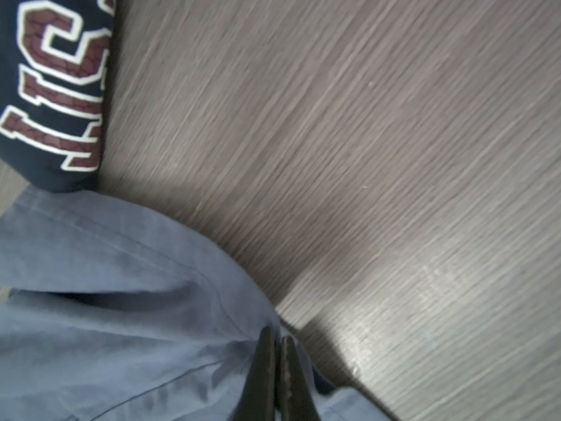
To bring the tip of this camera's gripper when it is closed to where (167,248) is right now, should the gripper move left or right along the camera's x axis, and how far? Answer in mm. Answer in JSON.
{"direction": "left", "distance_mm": 67}

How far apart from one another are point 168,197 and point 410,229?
0.420 feet

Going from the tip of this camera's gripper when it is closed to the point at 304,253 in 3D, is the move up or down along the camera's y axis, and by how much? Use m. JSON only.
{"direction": "up", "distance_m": 0.030}

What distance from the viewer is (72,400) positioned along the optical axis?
16.6cm

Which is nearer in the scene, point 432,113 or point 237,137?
point 432,113

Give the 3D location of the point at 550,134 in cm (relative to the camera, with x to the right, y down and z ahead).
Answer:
(10.3, -2.7, 8.4)

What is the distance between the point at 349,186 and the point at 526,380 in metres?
0.111

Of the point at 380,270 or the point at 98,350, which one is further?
the point at 98,350

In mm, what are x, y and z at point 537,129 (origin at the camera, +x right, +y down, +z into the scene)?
(99, -29, 85)

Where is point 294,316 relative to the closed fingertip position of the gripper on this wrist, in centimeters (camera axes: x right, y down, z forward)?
(0.2, 0.2, 3.1)

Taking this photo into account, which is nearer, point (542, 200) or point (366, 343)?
point (542, 200)

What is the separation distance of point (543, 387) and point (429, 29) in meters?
0.150

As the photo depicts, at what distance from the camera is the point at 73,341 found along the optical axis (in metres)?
0.148

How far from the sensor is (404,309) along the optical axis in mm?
109

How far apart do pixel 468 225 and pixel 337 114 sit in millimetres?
72

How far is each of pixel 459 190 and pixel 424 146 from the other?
0.023 meters

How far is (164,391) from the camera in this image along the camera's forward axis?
5.88 inches

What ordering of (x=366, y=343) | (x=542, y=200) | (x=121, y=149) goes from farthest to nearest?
(x=121, y=149)
(x=366, y=343)
(x=542, y=200)

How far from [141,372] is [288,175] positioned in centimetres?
14.4

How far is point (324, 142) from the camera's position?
109 millimetres

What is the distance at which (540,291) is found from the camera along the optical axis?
92 millimetres

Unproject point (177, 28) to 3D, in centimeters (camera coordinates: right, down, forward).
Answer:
(-5.2, -8.6, 12.3)

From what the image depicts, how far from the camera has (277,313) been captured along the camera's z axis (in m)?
0.129

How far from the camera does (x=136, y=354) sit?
141 mm

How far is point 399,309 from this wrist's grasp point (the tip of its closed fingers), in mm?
54

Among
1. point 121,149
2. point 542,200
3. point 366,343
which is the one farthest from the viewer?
point 121,149

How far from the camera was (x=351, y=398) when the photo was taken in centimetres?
11.9
